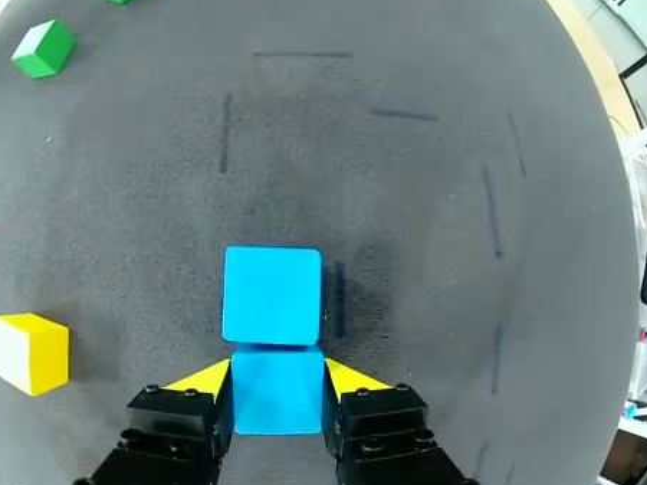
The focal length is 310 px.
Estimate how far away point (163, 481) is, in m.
0.049
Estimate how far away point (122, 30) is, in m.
0.135
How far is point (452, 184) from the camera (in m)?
0.125
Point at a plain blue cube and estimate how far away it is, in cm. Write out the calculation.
Location: (271, 281)
Endpoints: (270, 344), (273, 248)
Size in pixels = sqrt((273 - 270)^2 + (344 - 248)^2) = 96 px
True size: about 2.9 cm
Distance from the camera = focal length * true size / size in pixels = 310 * 2.9 / 96 = 9.4 cm
